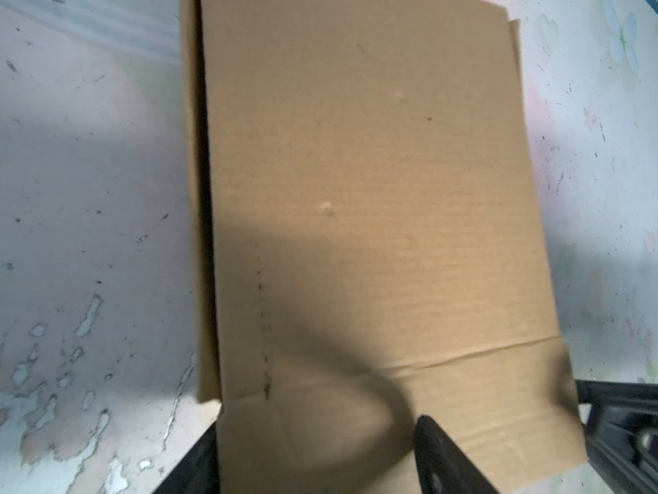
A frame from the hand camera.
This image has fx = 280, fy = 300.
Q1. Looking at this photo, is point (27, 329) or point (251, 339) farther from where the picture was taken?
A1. point (27, 329)

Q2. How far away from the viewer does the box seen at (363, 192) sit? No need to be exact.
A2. around 98 mm

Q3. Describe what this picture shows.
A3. A piece of creased brown cardboard, possibly a flattened box, lies on a worn, pale surface with peeling patches, with black gripper parts visible at the bottom and right edges.

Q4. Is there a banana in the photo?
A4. No, there is no banana in the photo.

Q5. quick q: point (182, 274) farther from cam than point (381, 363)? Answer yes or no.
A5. yes

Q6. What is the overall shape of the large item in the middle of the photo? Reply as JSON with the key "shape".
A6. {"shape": "rectangular"}

